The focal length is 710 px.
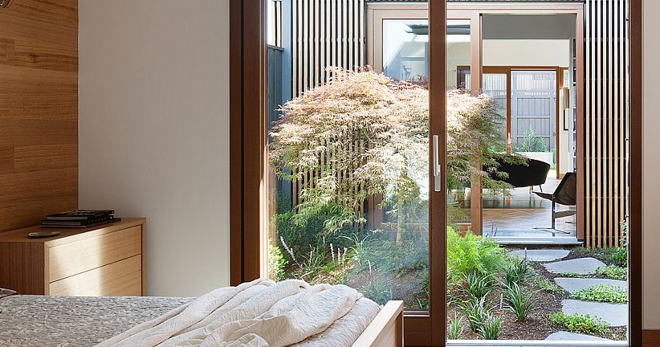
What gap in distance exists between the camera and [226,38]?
3821 mm

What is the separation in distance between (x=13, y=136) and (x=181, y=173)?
2.78 feet

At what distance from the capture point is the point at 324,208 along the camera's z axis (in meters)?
3.87

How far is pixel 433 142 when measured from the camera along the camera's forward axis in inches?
147

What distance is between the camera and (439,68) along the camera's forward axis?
12.2ft

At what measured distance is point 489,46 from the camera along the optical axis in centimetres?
667

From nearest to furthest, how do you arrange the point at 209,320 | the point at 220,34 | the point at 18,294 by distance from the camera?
the point at 209,320, the point at 18,294, the point at 220,34

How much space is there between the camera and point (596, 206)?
6.28m

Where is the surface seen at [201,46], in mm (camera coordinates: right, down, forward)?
(-691, -681, 3838)

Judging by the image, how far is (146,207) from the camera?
393 cm

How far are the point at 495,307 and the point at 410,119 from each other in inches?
72.7

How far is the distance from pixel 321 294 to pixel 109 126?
2040 mm

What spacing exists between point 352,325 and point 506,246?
15.1ft

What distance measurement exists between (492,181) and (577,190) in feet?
2.51

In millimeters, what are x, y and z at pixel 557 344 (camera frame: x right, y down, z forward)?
(1225, 922, 3766)

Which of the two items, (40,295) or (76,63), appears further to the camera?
(76,63)

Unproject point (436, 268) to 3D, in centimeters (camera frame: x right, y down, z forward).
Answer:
(57, 51, 378)

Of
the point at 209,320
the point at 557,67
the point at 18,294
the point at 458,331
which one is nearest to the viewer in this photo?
the point at 209,320

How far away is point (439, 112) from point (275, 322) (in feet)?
6.76

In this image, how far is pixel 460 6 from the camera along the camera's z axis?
6.15 metres

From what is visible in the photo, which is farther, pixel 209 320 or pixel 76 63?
pixel 76 63

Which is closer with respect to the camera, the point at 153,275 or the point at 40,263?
the point at 40,263

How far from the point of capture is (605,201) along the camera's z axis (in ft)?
20.5
